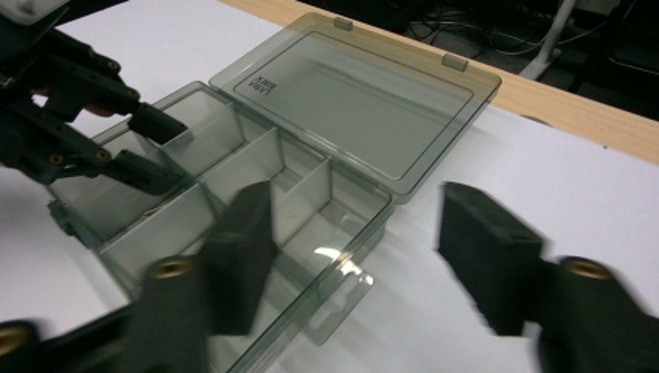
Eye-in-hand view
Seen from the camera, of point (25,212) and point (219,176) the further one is point (25,212).
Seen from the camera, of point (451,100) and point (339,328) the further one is point (451,100).
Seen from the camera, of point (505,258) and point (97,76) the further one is point (97,76).
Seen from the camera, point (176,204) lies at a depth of 7.8 inches.
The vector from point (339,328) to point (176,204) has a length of 4.6 inches.
